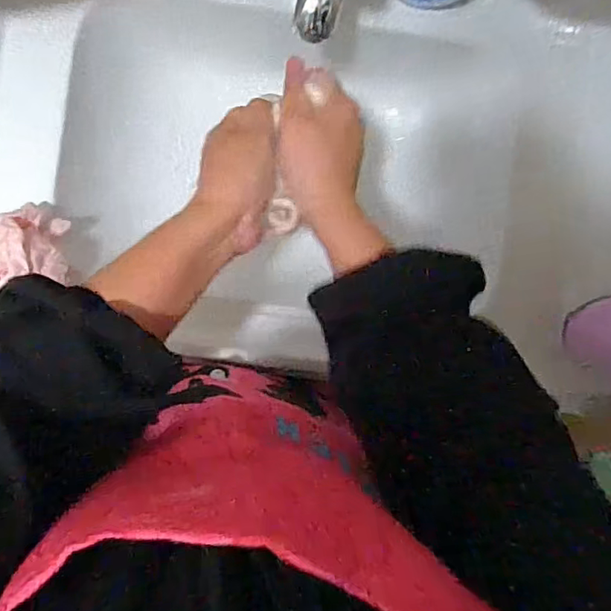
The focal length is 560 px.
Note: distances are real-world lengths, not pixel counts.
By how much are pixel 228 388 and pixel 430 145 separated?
0.394 meters

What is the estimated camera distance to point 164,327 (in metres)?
0.354

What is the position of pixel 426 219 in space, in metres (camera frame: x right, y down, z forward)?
(0.141, -0.104, 0.680)

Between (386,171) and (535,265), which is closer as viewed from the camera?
(535,265)

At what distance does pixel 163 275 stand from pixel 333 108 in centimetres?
17.4

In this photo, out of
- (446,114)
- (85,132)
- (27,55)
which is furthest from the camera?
(446,114)

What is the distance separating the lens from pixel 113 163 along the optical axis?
0.608 metres

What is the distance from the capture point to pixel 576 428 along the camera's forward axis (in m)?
0.494

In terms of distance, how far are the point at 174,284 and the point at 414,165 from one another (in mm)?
415

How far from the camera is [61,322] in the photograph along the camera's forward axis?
0.329 metres

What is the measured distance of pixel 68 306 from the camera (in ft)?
1.100

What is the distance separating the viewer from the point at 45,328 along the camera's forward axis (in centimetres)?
32.1

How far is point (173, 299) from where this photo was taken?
35.1 cm

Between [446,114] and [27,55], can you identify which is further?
[446,114]

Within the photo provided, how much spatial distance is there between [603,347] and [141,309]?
380 mm

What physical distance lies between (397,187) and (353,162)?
0.968 ft

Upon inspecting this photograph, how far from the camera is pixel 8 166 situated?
0.511 m

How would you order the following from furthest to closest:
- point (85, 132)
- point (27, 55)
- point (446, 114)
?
point (446, 114) > point (85, 132) > point (27, 55)

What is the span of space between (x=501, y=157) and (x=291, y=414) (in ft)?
1.250

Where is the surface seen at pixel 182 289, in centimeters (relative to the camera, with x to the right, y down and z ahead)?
(-8.1, -1.1, 35.6)

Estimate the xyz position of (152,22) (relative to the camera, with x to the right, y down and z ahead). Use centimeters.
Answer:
(-16.8, -31.2, 58.2)

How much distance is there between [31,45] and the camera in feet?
1.655
